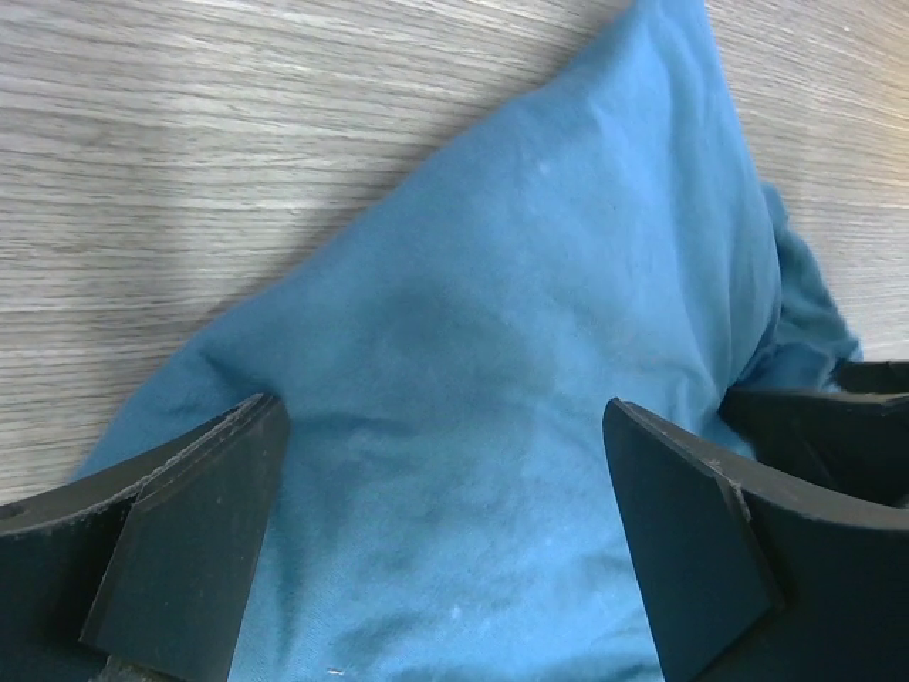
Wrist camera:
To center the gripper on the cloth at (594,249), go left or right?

right

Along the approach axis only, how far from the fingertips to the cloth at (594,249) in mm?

~61 millimetres

